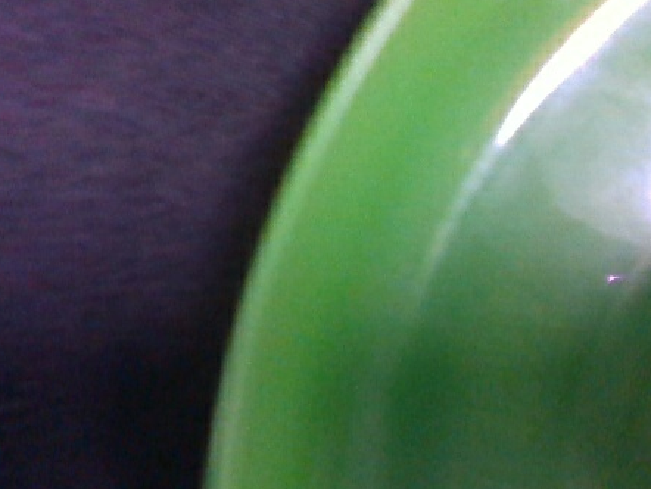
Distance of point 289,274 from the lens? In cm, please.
Roughly 8.0 centimetres.
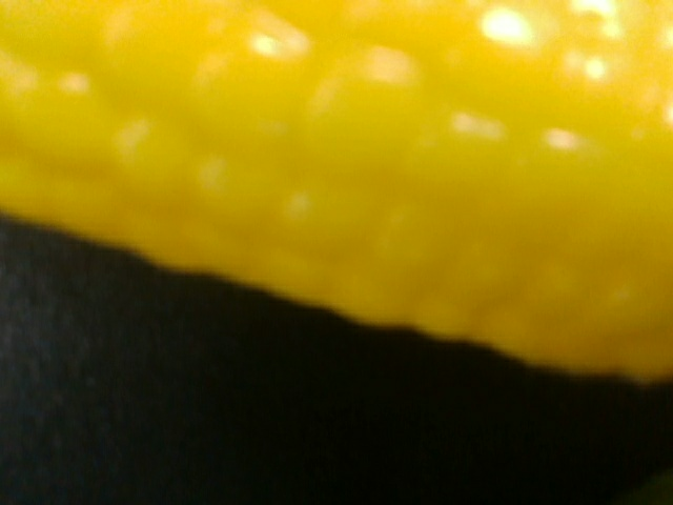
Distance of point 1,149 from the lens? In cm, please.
Roughly 3.1 centimetres.
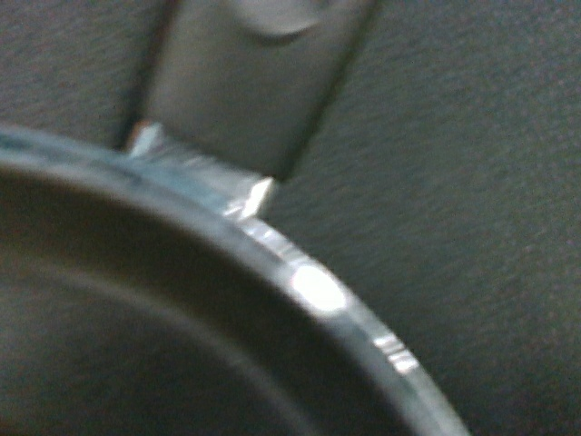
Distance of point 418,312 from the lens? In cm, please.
Roughly 12.6 centimetres.
